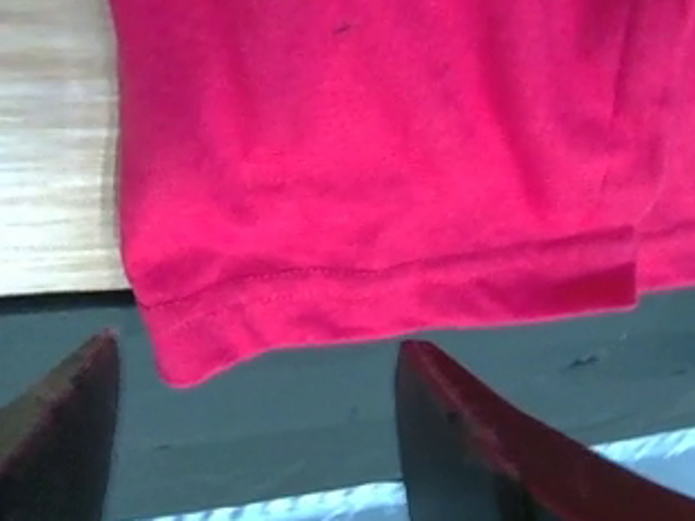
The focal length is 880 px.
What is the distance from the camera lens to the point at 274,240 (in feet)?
0.69

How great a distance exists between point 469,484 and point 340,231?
4.79 inches

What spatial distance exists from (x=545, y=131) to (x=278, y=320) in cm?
8.0

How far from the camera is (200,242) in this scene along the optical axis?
20.1 cm

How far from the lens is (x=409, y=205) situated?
21.9 cm

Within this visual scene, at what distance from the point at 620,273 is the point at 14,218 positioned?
161 millimetres

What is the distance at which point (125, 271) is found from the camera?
0.20 m

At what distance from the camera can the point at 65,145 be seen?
17.5 cm

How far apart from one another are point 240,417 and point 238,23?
136 mm

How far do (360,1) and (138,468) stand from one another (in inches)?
6.34

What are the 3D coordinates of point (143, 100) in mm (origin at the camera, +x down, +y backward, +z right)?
(-32, -171, -41)

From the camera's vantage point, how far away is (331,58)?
0.587 ft

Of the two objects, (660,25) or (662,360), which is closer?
(660,25)

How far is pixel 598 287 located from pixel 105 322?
134mm

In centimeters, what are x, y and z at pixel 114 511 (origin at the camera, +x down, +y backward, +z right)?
(8.0, -27.4, -7.5)

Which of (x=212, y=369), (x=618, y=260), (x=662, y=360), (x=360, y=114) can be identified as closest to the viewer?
(x=360, y=114)

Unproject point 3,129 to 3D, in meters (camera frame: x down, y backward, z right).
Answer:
(-0.026, -0.167, -0.068)

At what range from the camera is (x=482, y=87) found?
0.656ft

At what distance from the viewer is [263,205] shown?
0.664 ft

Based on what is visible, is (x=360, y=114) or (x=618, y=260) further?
(x=618, y=260)

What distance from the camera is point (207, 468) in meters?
0.28

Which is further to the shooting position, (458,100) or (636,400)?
(636,400)

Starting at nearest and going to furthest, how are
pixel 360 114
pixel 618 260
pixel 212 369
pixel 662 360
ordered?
pixel 360 114
pixel 212 369
pixel 618 260
pixel 662 360
